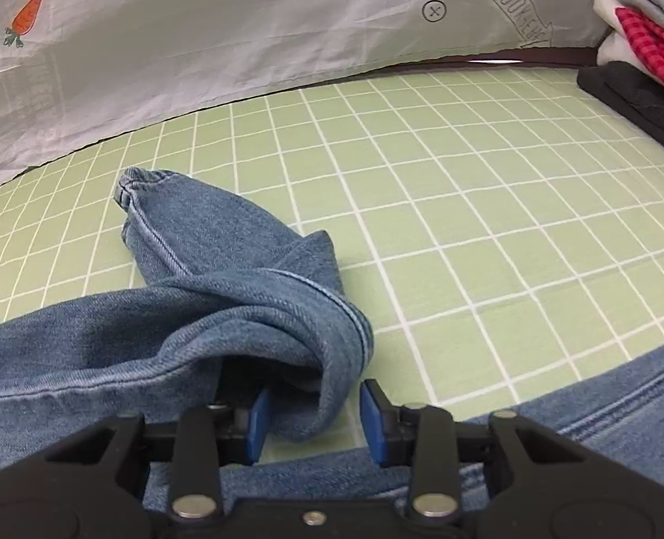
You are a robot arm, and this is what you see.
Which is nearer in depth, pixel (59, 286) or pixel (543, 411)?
Pixel (543, 411)
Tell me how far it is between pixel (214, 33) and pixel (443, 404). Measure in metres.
0.400 m
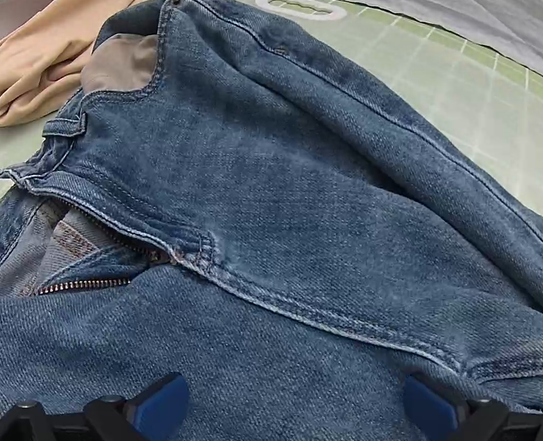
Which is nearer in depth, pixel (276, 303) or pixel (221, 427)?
Pixel (221, 427)
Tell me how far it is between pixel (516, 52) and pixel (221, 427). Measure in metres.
0.453 m
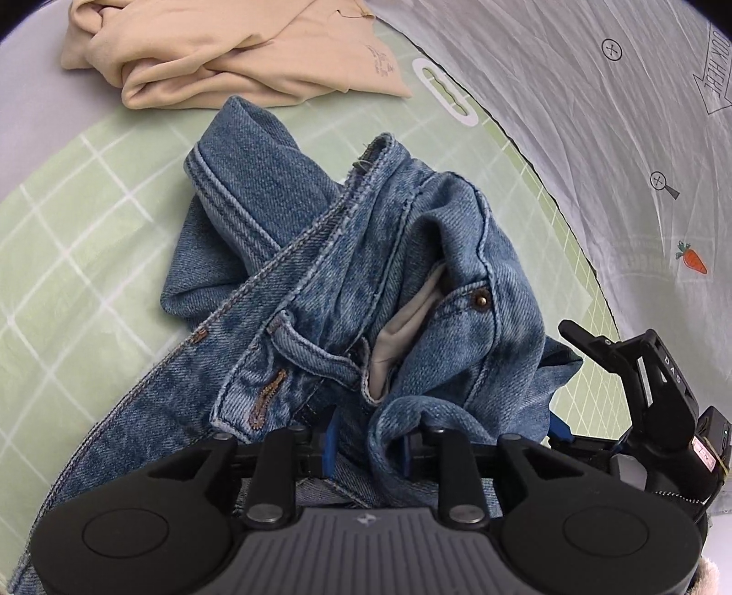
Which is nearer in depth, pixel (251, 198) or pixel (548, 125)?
Pixel (251, 198)
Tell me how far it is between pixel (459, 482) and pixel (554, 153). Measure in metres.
0.449 m
